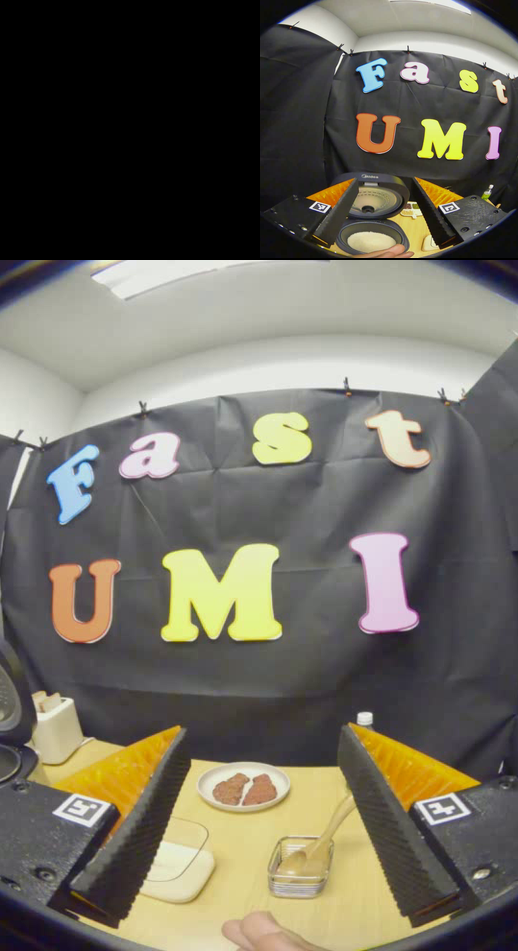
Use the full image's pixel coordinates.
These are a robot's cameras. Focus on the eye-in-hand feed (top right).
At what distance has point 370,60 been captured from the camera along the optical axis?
820 mm

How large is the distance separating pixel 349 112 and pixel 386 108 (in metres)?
0.277

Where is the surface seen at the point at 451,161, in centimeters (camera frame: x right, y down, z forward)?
(42.7, 24.9, 66.5)

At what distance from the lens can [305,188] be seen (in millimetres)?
589

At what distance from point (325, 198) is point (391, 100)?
29.80 inches

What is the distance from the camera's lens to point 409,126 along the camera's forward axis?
2.394ft

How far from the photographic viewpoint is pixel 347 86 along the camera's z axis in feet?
2.666

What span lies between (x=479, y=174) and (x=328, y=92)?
1.382 meters

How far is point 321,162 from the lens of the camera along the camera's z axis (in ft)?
2.450

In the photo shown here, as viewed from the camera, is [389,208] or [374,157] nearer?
[389,208]

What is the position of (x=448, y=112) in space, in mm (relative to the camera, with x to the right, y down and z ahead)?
(407, -130, 700)

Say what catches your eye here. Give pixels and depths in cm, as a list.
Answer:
- rice cooker (372, 215): 27.1 cm

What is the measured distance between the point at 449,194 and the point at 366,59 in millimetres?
1088

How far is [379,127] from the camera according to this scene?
75.6cm

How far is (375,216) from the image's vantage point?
0.270 metres

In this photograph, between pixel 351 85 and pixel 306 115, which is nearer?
pixel 306 115

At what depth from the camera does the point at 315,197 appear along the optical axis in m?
0.077
